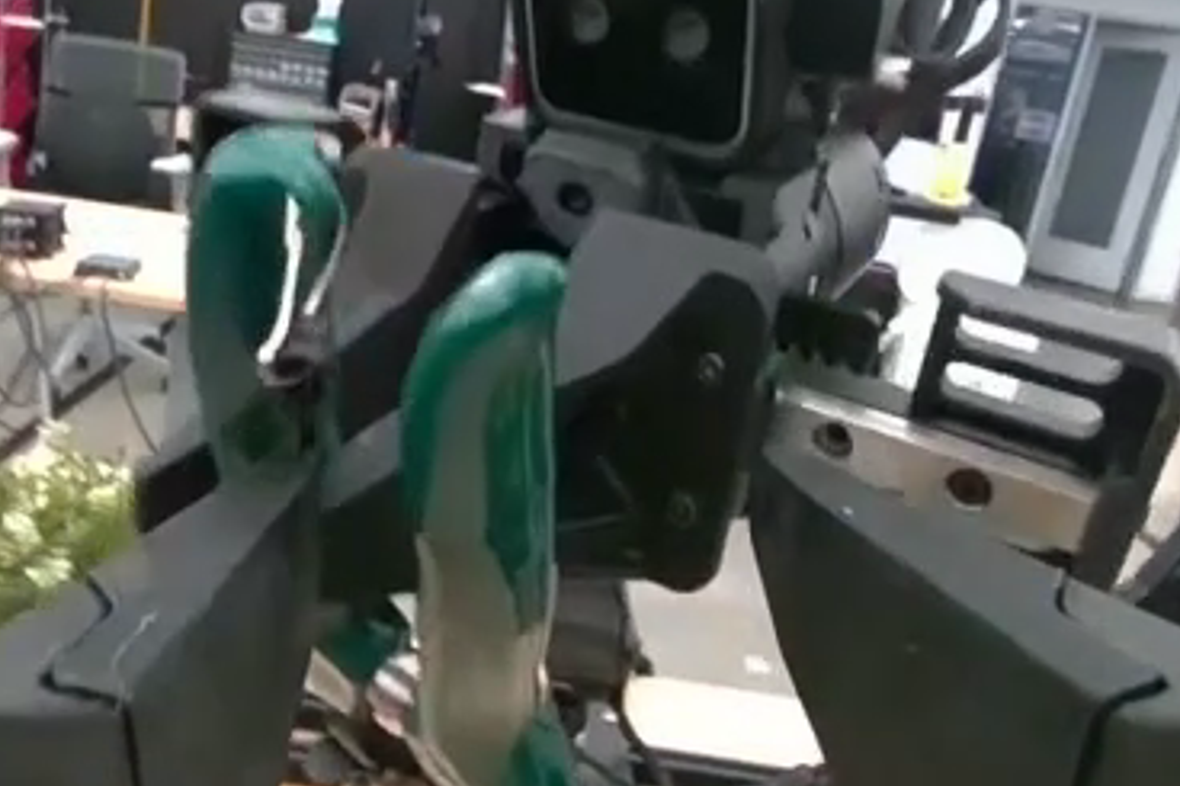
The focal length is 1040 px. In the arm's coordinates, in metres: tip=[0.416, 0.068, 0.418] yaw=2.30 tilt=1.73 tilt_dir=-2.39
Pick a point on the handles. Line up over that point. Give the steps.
Handles: pixel (492, 508)
Spot straight below the gripper: (507, 738)
Offset right in the picture ≈ -0.008 m
Offset up in the picture ≈ -0.017 m (measured parallel to the ground, though from here the point appears above the landing spot)
Picture right, in the arm's axes = (cos(yaw), sin(yaw)) = (cos(2.30), sin(2.30)) = (-0.666, 0.746)
Picture up, in the arm's axes = (-sin(yaw), cos(yaw)) = (-0.746, -0.666)
Move = offset right × picture right + offset up × picture up = -0.008 × (-0.666, 0.746) + (-0.017) × (-0.746, -0.666) = (0.018, 0.005) m
Target = tip + move = (0.416, 0.068) + (0.018, 0.005) = (0.434, 0.073) m
Distance to move = √(0.018² + 0.005²) = 0.019 m
Lined up before the move (within 0.02 m)? 0.019 < 0.02, so yes
